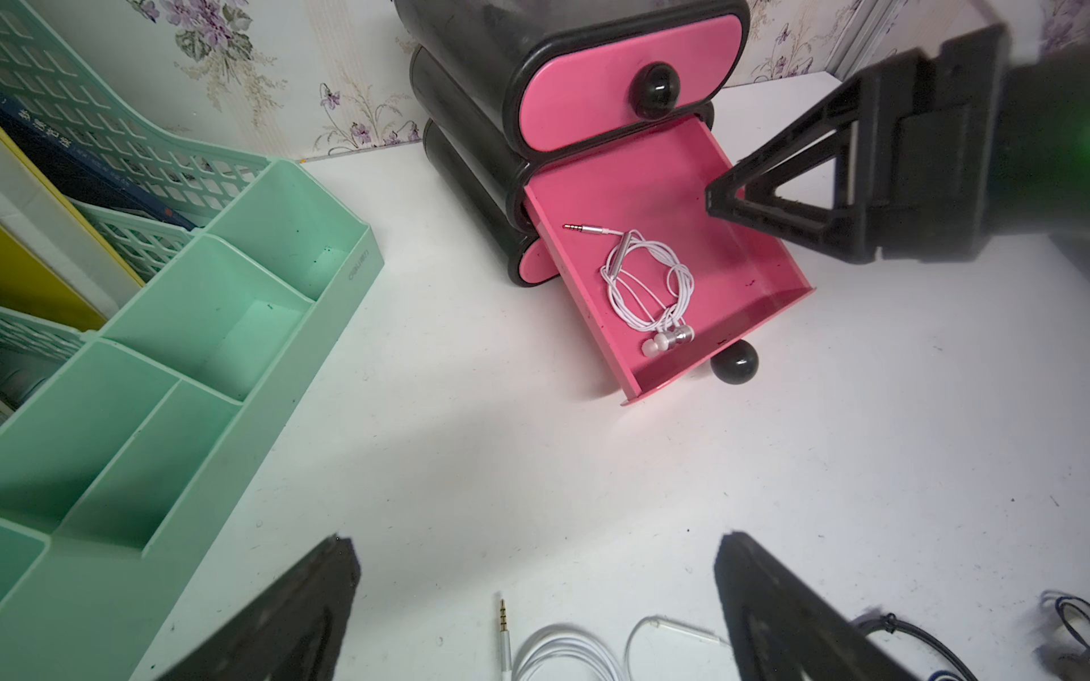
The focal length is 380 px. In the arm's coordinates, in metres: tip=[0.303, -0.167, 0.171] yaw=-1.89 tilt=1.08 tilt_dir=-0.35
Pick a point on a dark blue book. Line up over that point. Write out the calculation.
Dark blue book: at (104, 192)
Spot straight below the gripper: (523, 593)
Gap right in the picture ≈ -0.320 m
Gap up in the picture ≈ 0.236 m
Picture right, in the arm's axes = (cos(yaw), sin(yaw)) = (cos(-1.89), sin(-1.89)) = (-0.314, -0.949)
Picture up, in the arm's axes = (-sin(yaw), cos(yaw)) = (0.949, -0.314)
Move = gap right × picture right + gap up × picture up = -0.320 × (-0.314, -0.949) + 0.236 × (0.949, -0.314) = (0.324, 0.230) m
Goal = tip + move = (0.303, -0.167) + (0.324, 0.230) = (0.627, 0.063) m
Distance to move = √(0.324² + 0.230²) = 0.397 m
Lined up to begin with (within 0.02 m)? 0.397 ≥ 0.02, so no
